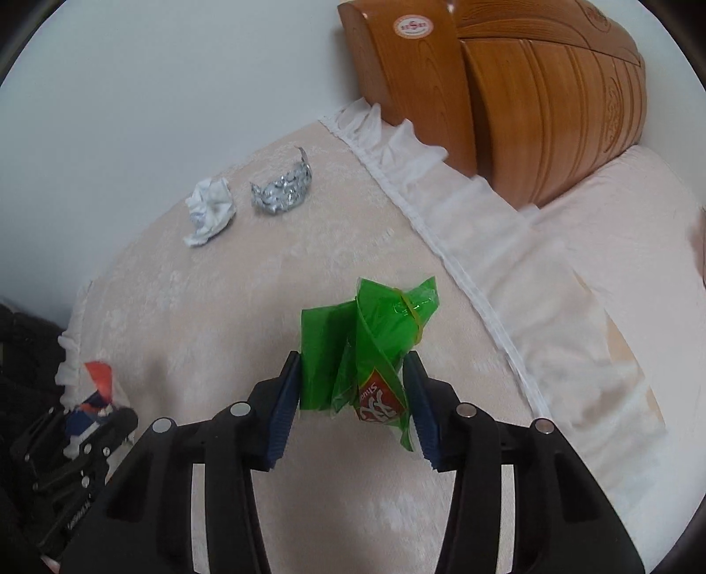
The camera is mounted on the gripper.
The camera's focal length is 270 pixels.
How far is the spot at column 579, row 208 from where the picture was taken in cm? Roughly 52.4 centimetres
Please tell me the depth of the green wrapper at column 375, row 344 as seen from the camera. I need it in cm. Roughly 9.6 centimetres
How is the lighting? The lighting is soft and somewhat dim, with darkened corners.
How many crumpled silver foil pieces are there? One
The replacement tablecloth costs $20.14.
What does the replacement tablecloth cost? $20.14
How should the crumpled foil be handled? Grip it gently, since it can crush or tear easily.
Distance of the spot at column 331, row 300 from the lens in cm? Roughly 22.1 centimetres
